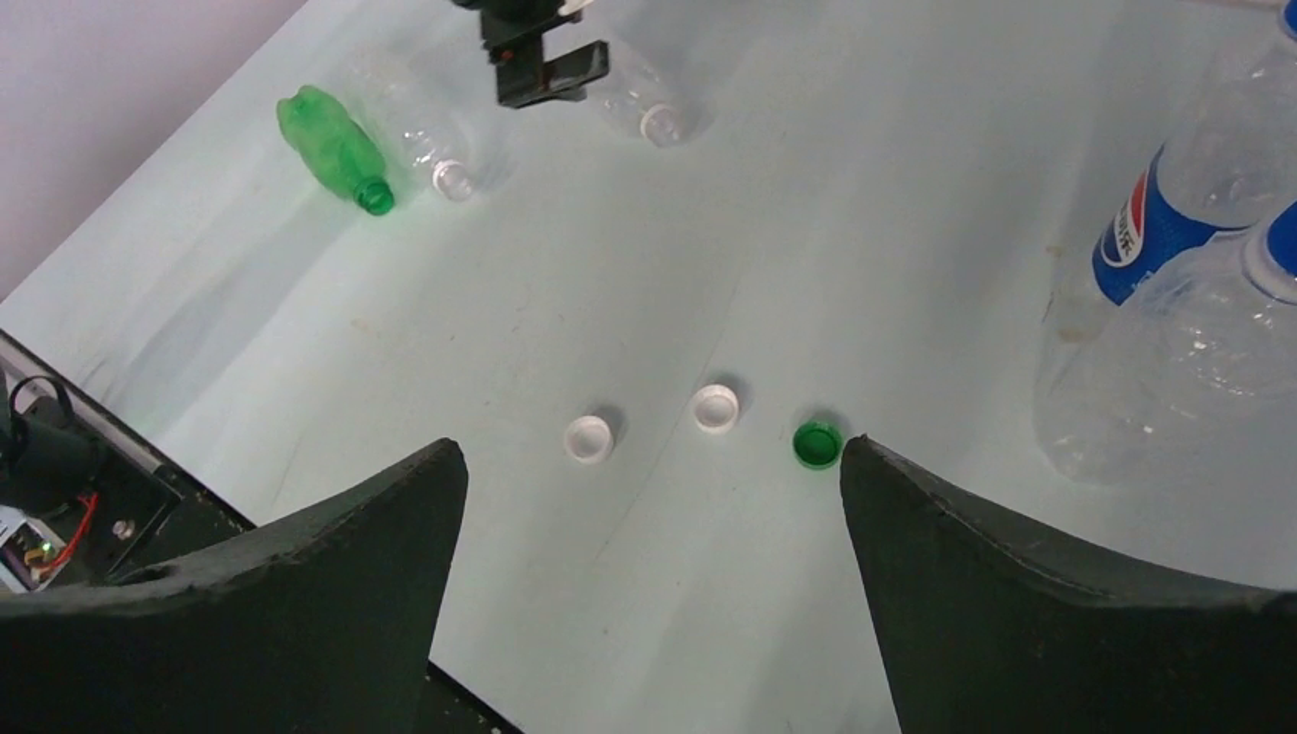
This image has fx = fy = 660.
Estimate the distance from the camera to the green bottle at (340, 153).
56.5cm

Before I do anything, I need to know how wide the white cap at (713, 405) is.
3.2cm

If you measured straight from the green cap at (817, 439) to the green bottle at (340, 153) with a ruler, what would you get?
46.4cm

